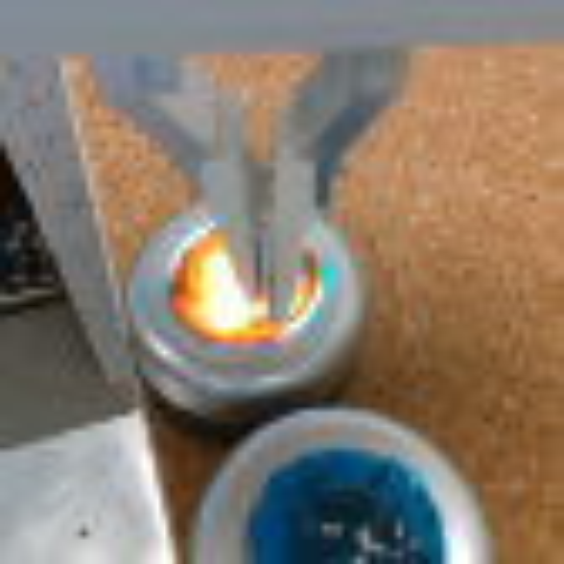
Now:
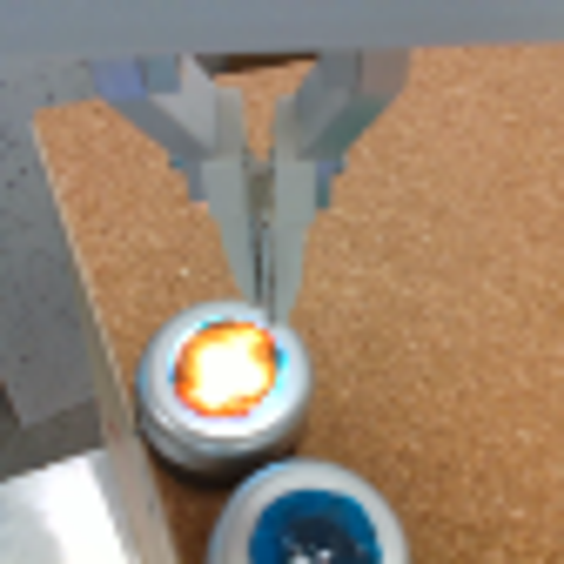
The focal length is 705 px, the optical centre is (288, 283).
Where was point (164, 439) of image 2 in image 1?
[158, 372]
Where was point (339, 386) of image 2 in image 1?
[404, 318]
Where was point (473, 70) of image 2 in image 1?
out of view
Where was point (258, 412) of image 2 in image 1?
[284, 341]
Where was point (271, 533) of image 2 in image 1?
[286, 507]
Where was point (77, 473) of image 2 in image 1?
[135, 427]
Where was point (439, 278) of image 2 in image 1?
[550, 189]
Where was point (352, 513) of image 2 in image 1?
[407, 487]
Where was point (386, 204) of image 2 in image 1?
[481, 97]
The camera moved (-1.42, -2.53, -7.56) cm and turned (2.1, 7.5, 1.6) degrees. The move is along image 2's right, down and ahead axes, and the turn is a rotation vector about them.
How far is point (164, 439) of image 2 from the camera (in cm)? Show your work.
Match in image 1: (158, 372)
Lens distortion: small
Without the rotation = (158, 372) rotated by (-2.1, -7.5, -1.6) degrees = (62, 407)
Disparity in x = 62 - 164 = -102 px
Pixels from centre = 62 - 288 = -226 px
Depth = (focal length × move right - pixels from centre × move ahead) / disparity = (705 × (-1.42) - (-226) × (-7.56)) / (-102) = (-1001.1 - 1708.56) / (-102) = -2709.66 / (-102) = 26.6 cm
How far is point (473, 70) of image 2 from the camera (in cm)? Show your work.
Match in image 1: out of view, so can't triangulate
Estimated depth ≈ 46.2 cm
